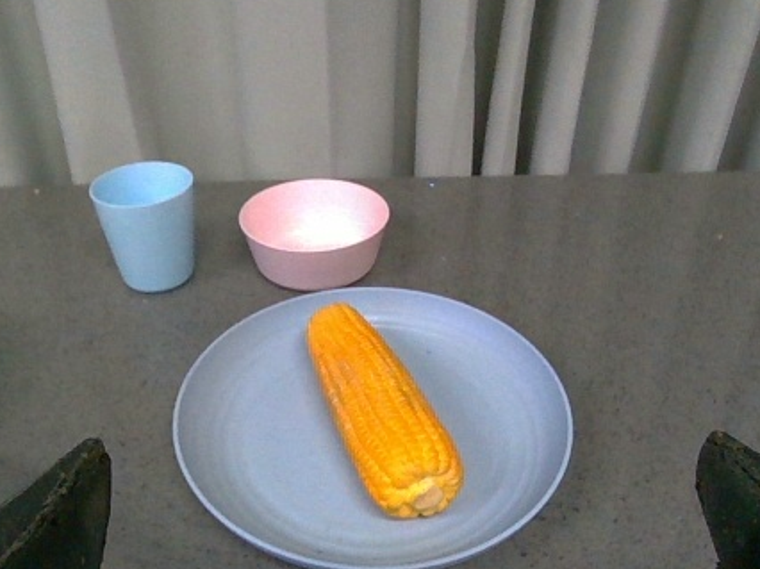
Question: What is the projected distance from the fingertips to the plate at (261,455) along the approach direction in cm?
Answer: 22.6

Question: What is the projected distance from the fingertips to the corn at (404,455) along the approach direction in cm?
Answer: 18.6

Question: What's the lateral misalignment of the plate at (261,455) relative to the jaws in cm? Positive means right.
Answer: -5.5

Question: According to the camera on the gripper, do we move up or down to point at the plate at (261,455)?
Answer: down

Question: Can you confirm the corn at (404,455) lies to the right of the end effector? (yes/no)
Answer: Yes.

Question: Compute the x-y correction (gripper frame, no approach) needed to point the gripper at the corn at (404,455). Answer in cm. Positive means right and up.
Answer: 2.1, -17.2

